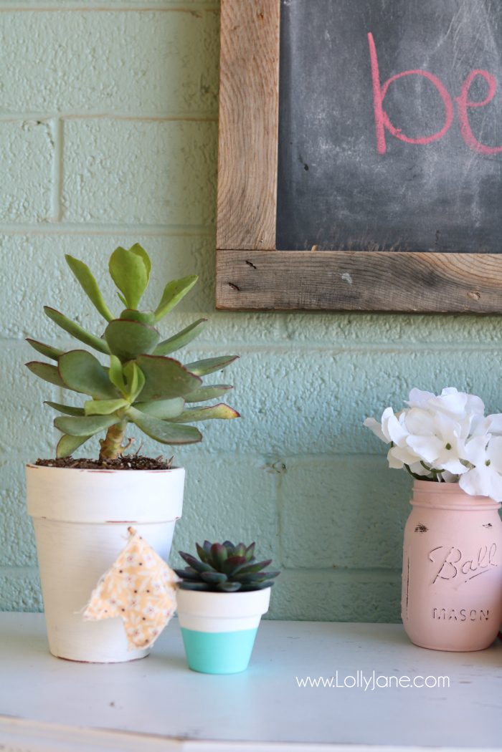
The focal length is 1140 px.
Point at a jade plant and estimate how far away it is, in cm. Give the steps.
Pixel: (130, 365)
Endpoints: (113, 251), (151, 437)
Size in pixels = sqrt((151 - 113)^2 + (437 - 251)^2) = 190 px
Real size: about 14.7 cm
Depth = focal length * real size / size in pixels = 1140 * 14.7 / 190 = 88.2 cm
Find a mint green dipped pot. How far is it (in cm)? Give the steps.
Pixel: (219, 628)
Endpoints: (188, 665), (267, 587)
Size in pixels = sqrt((267 - 188)^2 + (665 - 587)^2) = 111 px
Real size: about 8.2 cm
Depth = focal length * real size / size in pixels = 1140 * 8.2 / 111 = 84.2 cm
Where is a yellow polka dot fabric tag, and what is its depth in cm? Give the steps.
Pixel: (136, 593)
Endpoints: (132, 649), (136, 531)
Size in pixels = sqrt((136 - 132)^2 + (649 - 531)^2) = 118 px
Real size: about 8.6 cm
Depth = focal length * real size / size in pixels = 1140 * 8.6 / 118 = 83.1 cm
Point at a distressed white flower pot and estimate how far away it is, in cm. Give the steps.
Pixel: (94, 546)
Endpoints: (65, 657), (113, 470)
Size in pixels = sqrt((113 - 65)^2 + (657 - 470)^2) = 193 px
Real size: about 14.7 cm
Depth = focal length * real size / size in pixels = 1140 * 14.7 / 193 = 86.8 cm
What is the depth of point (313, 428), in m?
1.061
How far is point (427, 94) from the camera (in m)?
1.047
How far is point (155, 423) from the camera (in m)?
0.882
